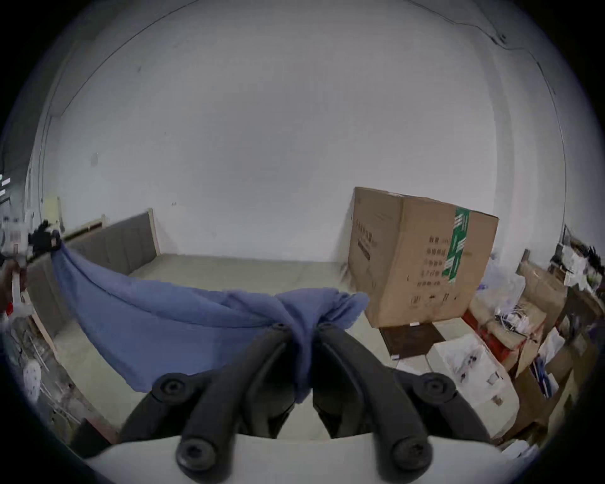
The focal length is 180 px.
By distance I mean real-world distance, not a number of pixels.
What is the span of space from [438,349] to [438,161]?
1158mm

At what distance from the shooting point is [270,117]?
2.953 feet

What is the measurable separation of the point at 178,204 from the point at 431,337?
5.446ft

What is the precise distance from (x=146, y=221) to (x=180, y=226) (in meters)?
0.32

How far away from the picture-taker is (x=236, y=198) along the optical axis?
1.08 meters

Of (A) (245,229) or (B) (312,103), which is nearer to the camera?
(B) (312,103)

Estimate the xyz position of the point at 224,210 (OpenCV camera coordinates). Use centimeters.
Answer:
(-51.4, -20.7, 110.3)

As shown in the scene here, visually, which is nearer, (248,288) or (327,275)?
(248,288)

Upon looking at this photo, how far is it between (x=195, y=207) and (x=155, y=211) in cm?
42.5

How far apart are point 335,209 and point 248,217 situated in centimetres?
55.7

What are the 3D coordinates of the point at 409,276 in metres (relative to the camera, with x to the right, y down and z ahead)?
(0.368, 0.119, 0.540)

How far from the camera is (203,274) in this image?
3.120ft

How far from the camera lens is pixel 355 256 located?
0.99 meters

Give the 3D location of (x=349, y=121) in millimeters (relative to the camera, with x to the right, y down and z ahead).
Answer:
(282, -725, 890)

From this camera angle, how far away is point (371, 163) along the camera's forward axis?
0.97m

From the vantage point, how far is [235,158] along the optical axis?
99.2cm

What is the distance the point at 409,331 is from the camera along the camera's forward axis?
0.58 metres

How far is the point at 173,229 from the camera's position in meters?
1.15

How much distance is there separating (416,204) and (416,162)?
0.75m

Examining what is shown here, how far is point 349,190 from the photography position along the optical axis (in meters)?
1.04

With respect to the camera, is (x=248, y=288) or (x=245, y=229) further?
(x=245, y=229)
